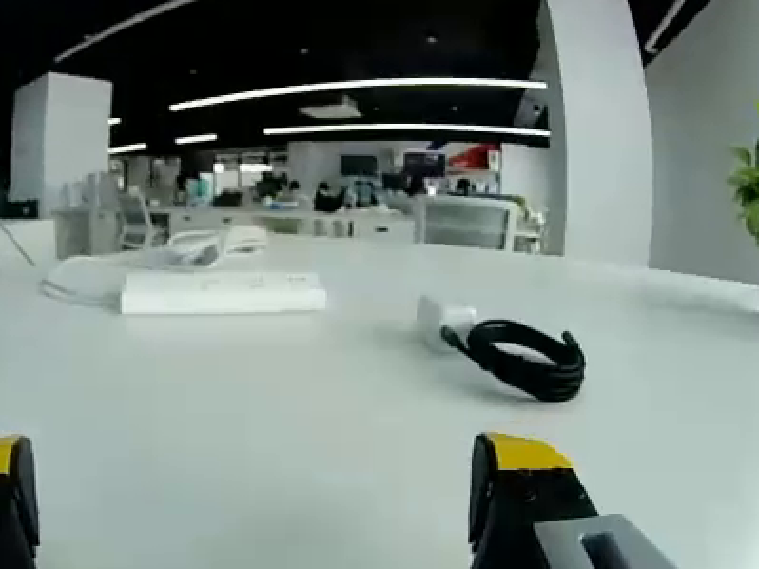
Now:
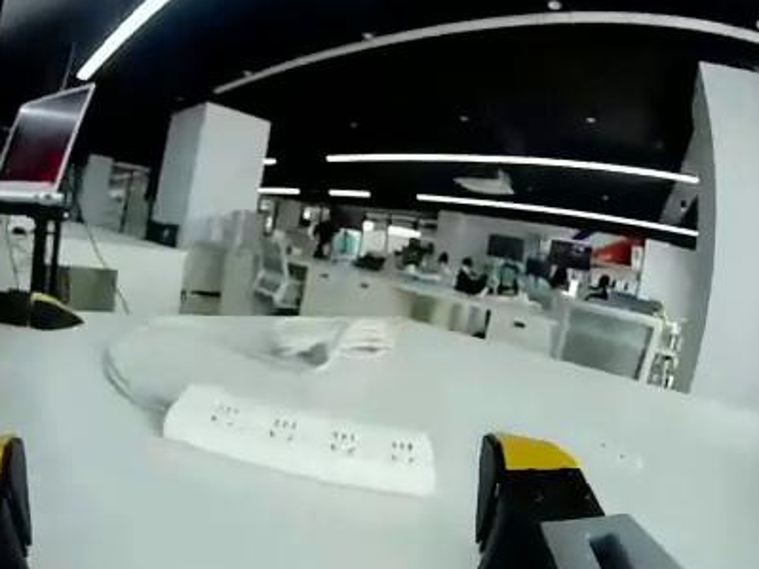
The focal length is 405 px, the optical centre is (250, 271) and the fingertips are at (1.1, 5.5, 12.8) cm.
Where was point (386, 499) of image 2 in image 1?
[297, 317]
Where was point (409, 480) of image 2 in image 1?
[308, 300]
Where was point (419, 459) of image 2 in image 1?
[312, 286]
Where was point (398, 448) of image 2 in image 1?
[294, 280]
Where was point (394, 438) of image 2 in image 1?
[289, 275]
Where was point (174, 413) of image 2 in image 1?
[126, 295]
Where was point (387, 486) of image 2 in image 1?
[293, 307]
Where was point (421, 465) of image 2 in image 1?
[314, 289]
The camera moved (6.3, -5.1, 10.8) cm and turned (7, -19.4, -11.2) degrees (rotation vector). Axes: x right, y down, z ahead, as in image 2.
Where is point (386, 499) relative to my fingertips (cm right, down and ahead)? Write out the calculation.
Match in image 1: (297, 317)
Lens distortion: too large to triangulate
Estimated depth ≈ 24.7 cm
Right of the camera ≈ 9.8 cm
Down from the camera ≈ 16.5 cm
From the fingertips = (right, down, depth) − fingertips = (9.8, 16.5, 24.7) − (1.1, 5.5, 12.8) = (8.7, 11.0, 11.9) cm
Between the fingers? no
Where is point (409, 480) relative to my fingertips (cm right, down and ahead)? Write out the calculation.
Match in image 1: (308, 300)
Lens distortion: too large to triangulate
Estimated depth ≈ 23.8 cm
Right of the camera ≈ 11.0 cm
Down from the camera ≈ 14.5 cm
From the fingertips = (right, down, depth) − fingertips = (11.0, 14.5, 23.8) − (1.1, 5.5, 12.8) = (9.9, 9.0, 11.0) cm
Between the fingers? no
